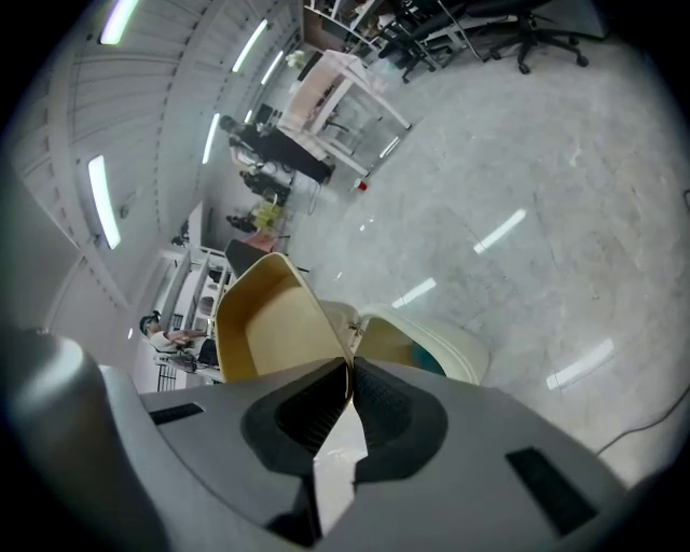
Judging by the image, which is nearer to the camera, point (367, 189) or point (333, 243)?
point (367, 189)

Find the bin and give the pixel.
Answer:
(458, 348)

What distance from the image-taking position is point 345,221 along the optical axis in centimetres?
130.7

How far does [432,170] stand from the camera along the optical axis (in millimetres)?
711

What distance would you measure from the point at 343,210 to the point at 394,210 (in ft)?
2.085

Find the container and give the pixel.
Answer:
(270, 330)

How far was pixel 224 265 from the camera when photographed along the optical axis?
112.20 inches

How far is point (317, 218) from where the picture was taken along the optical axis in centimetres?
189.6

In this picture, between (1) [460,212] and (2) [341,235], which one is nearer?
(1) [460,212]

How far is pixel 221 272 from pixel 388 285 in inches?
140.21

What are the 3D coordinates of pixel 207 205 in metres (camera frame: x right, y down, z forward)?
(-4.078, -2.057, 3.557)

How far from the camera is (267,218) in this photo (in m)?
3.246

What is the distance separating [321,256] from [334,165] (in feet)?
4.475

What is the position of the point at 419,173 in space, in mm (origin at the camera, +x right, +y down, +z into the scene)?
(388, -581, 777)

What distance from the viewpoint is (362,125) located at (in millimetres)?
1577

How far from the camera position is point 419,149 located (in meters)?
0.801

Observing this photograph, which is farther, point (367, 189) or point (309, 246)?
point (309, 246)

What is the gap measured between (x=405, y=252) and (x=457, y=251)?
249 millimetres

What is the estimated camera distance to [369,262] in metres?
0.963
